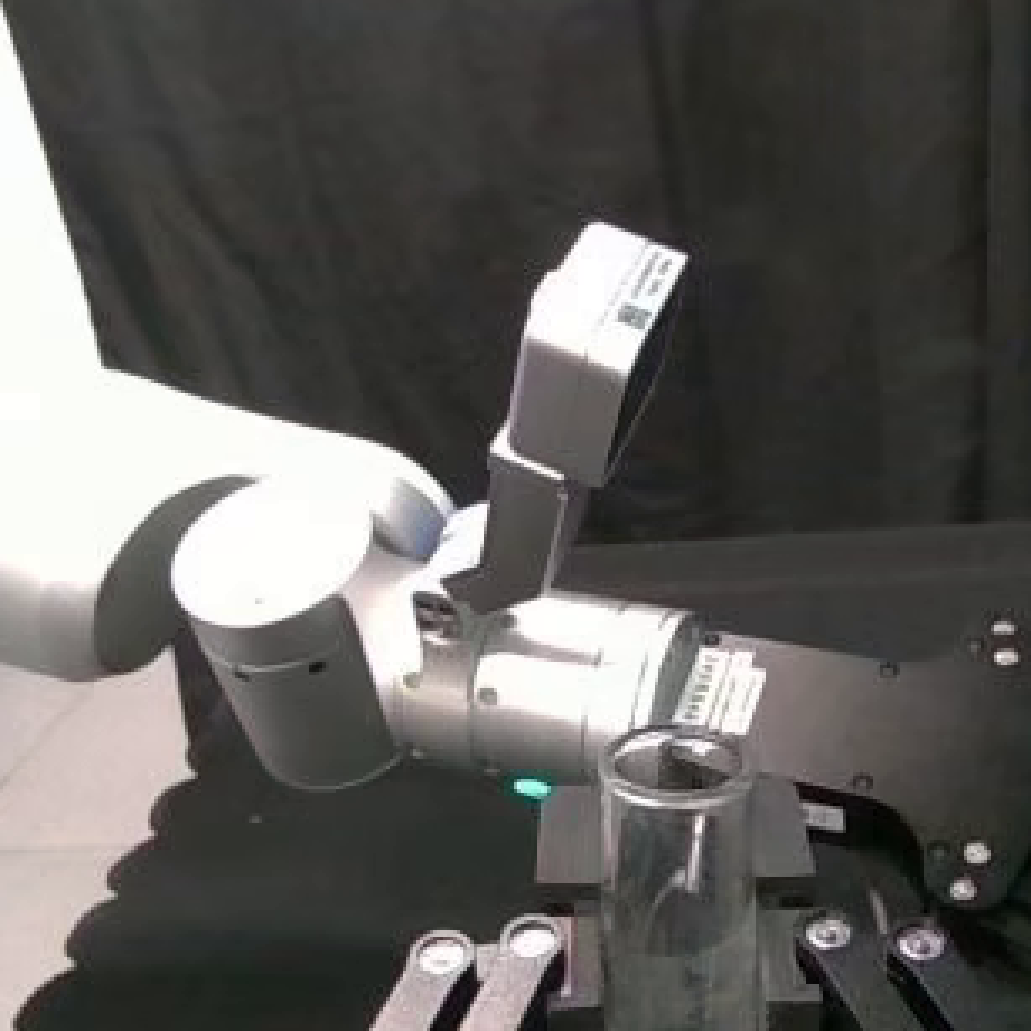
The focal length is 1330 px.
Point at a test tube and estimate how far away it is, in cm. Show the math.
Location: (680, 908)
Endpoints: (602, 910), (753, 910)
Size in pixels = 753 - 602 = 151 px
Actual size ≈ 1.7 cm
Depth = focal length · actual size / size in pixels = 1330 · 1.7 / 151 = 15.0 cm
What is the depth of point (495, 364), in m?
1.312
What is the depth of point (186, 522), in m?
0.422
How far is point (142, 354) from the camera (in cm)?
141.1
